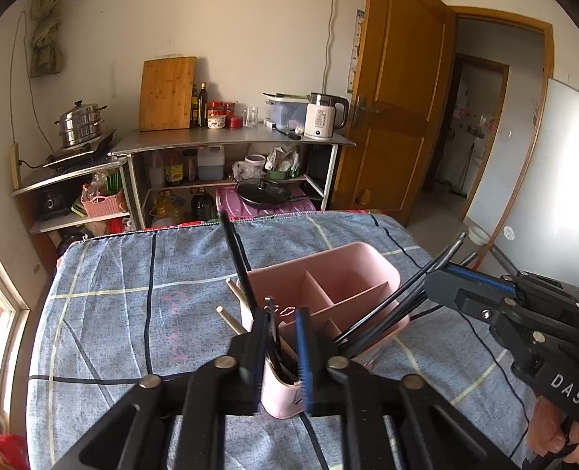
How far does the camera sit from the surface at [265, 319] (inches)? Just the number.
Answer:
4.2
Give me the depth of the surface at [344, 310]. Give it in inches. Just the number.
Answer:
8.5
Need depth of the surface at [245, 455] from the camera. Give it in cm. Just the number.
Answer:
17.0
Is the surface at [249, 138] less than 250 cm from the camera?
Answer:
Yes
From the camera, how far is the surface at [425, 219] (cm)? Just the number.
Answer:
225.5
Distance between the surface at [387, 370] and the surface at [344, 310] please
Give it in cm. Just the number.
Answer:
14.1
